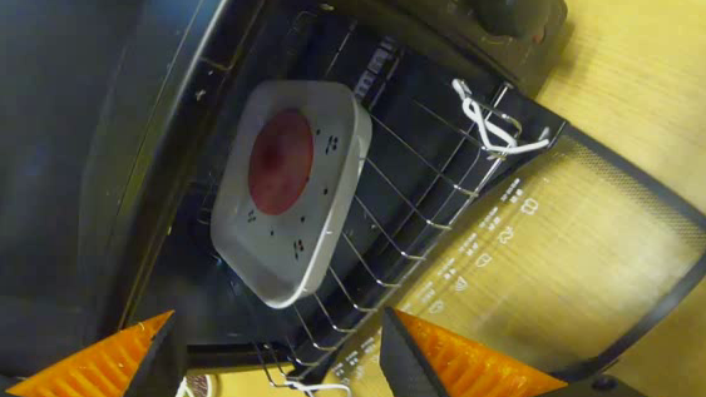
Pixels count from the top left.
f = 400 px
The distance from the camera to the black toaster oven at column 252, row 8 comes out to 0.102 m.
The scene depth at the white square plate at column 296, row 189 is 0.261 m.
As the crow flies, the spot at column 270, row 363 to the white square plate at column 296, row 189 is 0.153 m.
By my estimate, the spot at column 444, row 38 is 0.143 m from the camera.
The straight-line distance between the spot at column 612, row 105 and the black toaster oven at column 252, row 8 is 0.189 m.
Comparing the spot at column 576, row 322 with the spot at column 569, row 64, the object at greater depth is the spot at column 569, row 64.
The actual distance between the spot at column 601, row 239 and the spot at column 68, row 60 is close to 0.593 m.
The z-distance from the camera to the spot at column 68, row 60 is 0.403 m.
